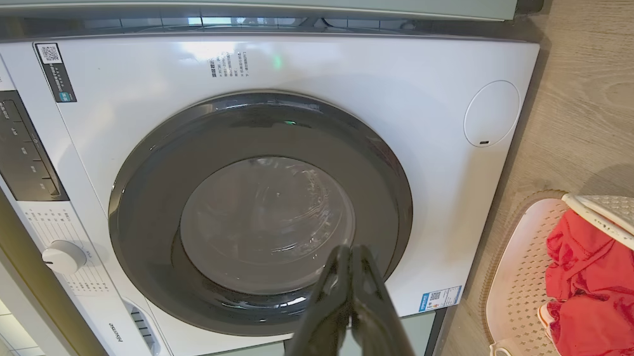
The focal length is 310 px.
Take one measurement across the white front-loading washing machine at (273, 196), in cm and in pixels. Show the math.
True span ≈ 80.6 cm
Edge pixels: (9, 199), (493, 194)
Apparent span = sqrt((493 - 9)^2 + (199 - 194)^2) = 484 px
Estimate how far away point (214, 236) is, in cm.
53.9
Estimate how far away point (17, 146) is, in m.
0.40
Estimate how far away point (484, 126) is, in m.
0.54
